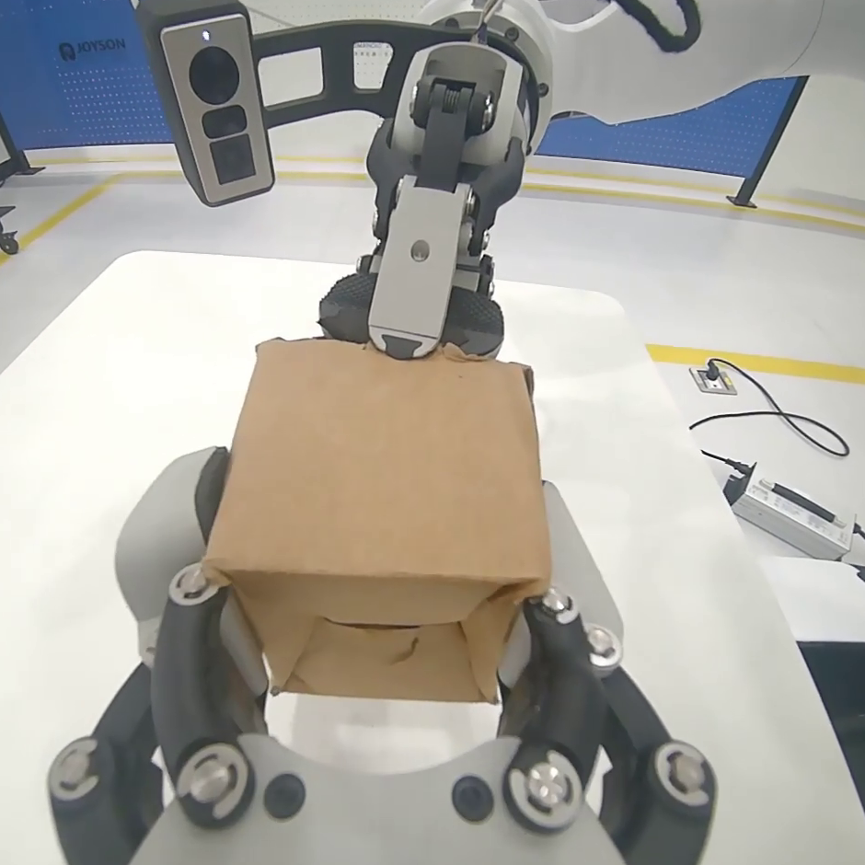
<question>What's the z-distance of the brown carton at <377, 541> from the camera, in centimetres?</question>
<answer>Approx. 8.9 cm.</answer>
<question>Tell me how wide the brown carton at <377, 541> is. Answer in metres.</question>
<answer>Approx. 0.069 m.</answer>
